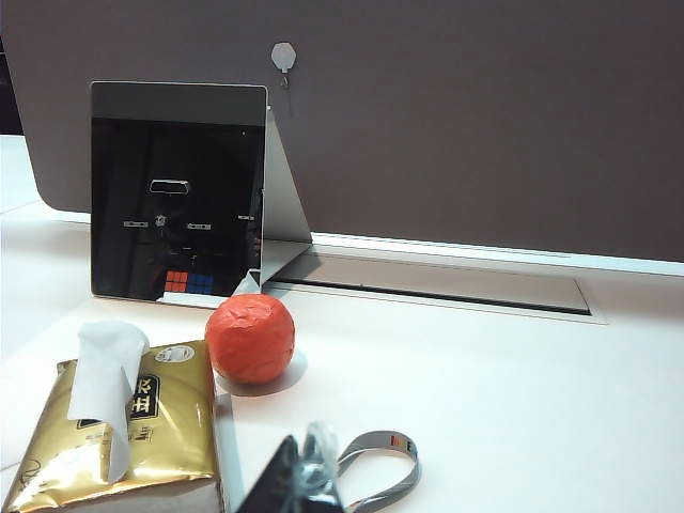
- Is the orange ball at (x=250, y=328) closer to the camera or farther from it than the tissue box at (x=172, y=475)?
- farther
- Is the orange ball at (x=250, y=328) too broad to fit between fingers with a 12 cm opening?
- no
- Down or up in the picture: which way must the tissue box at (x=172, y=475) go to end up at the orange ball at (x=250, y=328)?
- up
